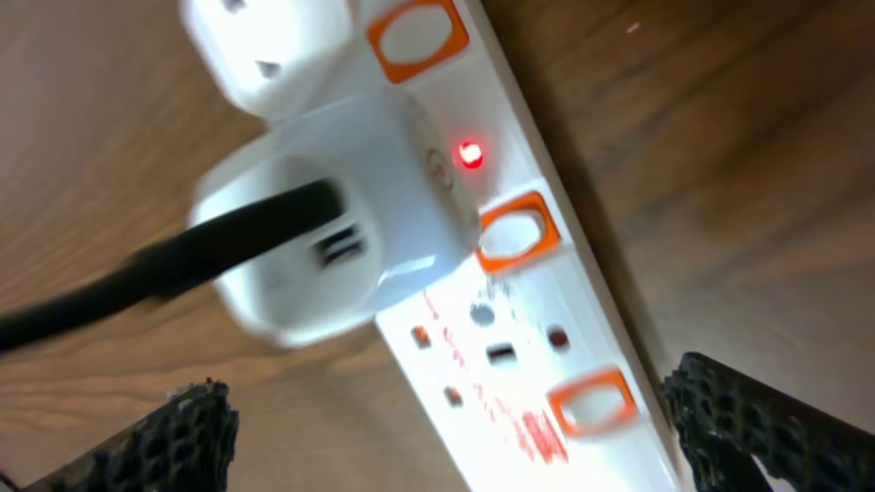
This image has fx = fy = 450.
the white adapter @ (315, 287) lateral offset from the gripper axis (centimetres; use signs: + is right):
-2.6
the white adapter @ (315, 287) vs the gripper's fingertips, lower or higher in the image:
higher
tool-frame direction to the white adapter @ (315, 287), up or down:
up
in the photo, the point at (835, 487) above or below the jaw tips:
below
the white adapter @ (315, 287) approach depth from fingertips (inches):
0.5
